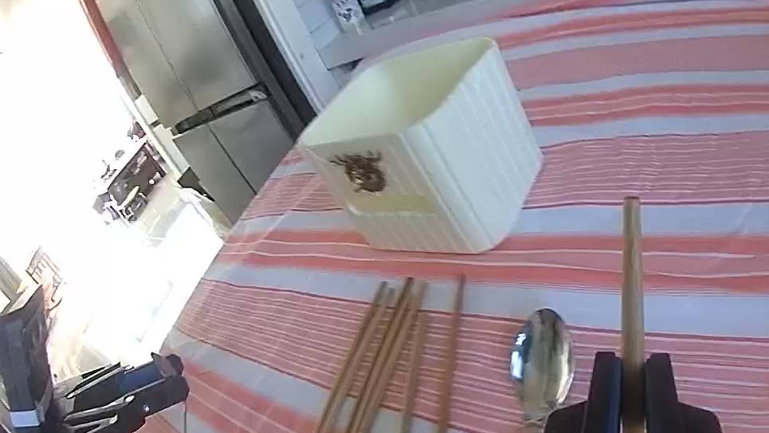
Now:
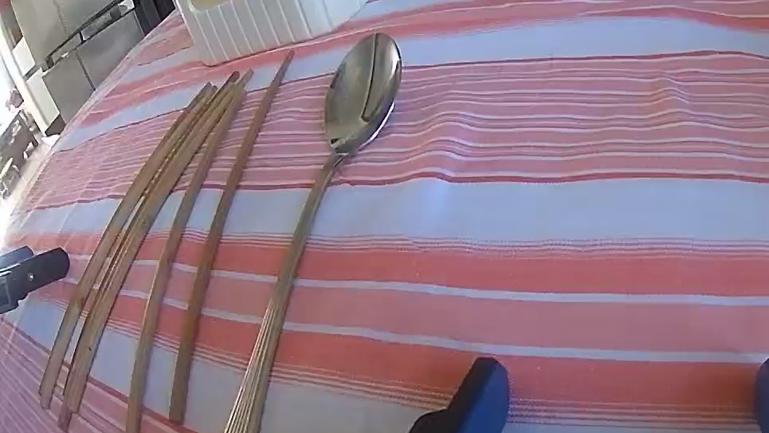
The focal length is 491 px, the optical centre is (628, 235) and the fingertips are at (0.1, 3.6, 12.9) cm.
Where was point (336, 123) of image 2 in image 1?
[526, 403]
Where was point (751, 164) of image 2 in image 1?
out of view
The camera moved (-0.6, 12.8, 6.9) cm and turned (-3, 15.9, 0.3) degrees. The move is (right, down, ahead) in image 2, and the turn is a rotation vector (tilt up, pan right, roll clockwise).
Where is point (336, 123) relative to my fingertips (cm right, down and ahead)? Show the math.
Same point in image 1: (526, 403)
Lens distortion: too large to triangulate
Estimated depth ~ 18.1 cm
Right of the camera ~ -12.7 cm
Down from the camera ~ -4.9 cm
From the fingertips = (right, down, depth) - fingertips = (-12.7, -4.9, 18.1) - (0.1, 3.6, 12.9) = (-12.8, -8.5, 5.2) cm
Is that point where the fingertips would close? no
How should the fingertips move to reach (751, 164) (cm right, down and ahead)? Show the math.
Same point in image 1: out of view, so can't triangulate
Estimated depth ~ 17.0 cm
Right of the camera = (x - centre x) * depth / focal length = (751 - 628) * 17.0 / 491 = 4.3 cm
Down from the camera = (y - centre y) * depth / focal length = (164 - 235) * 17.0 / 491 = -2.5 cm
From the fingertips = (right, down, depth) - fingertips = (4.3, -2.5, 17.0) - (0.1, 3.6, 12.9) = (4.2, -6.1, 4.1) cm
Is that point where the fingertips would close? no
